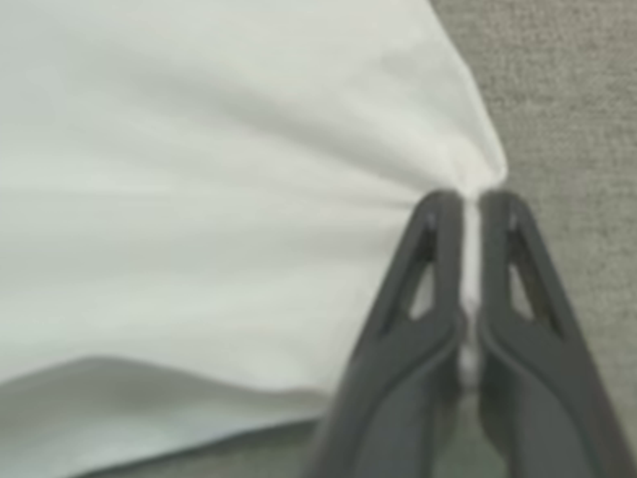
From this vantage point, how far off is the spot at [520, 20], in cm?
about 14.1 cm
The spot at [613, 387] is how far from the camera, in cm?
about 10.8 cm
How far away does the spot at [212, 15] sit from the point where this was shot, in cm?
about 12.4 cm
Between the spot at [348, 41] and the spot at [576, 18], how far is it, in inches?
about 1.9 in
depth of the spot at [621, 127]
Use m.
about 0.129 m
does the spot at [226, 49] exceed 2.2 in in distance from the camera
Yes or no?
yes
